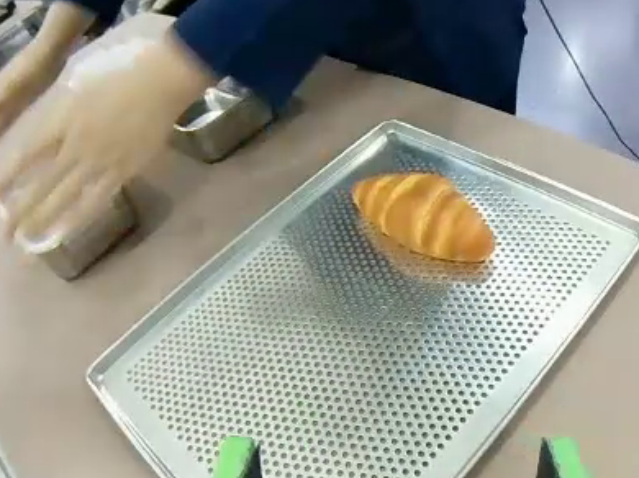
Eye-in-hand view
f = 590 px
Which vertical direction in the frame gets the perforated metal tray seen at (372, 360) over to the bread seen at (420, 210)?

Up

With the gripper camera view in mind, would the bread seen at (420, 210) be narrower than 5 centimeters? Write 1 for yes and 0 for no.

0

